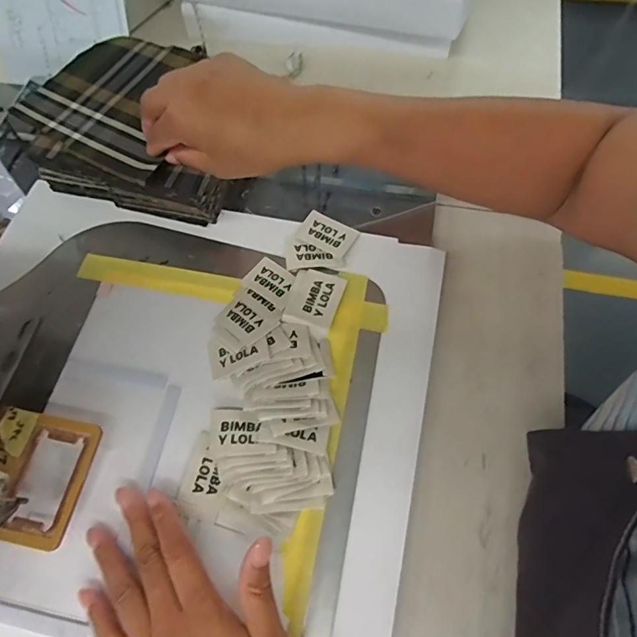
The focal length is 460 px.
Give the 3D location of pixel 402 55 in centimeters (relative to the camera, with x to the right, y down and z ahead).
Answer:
(9.3, -29.0, 50.8)

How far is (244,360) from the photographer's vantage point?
0.345 meters

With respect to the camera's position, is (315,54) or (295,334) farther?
(315,54)

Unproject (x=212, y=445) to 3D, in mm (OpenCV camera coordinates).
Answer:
(-75, 91, 325)

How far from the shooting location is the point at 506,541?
0.312 m

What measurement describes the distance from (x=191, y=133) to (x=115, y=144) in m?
0.119

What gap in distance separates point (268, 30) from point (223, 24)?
52 millimetres

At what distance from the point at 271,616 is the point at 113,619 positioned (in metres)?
0.099

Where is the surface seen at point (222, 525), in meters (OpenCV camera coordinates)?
(-0.065, 0.139, 0.306)

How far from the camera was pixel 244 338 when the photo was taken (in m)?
0.347

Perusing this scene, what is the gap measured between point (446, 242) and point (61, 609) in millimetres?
392

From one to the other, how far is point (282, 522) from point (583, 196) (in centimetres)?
31.6

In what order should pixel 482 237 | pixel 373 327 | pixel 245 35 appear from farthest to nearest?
pixel 245 35, pixel 482 237, pixel 373 327

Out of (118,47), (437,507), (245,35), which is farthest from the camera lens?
(245,35)

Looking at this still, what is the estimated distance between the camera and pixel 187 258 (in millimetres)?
400

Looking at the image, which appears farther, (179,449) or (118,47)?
(118,47)

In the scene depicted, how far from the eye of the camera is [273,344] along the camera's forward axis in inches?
13.71

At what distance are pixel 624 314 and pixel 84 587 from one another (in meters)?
0.541

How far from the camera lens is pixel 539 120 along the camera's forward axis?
317mm

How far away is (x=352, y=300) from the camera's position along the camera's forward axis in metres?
0.372

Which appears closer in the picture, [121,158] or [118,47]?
[121,158]

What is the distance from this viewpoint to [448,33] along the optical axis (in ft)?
1.526

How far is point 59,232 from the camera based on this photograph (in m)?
0.418
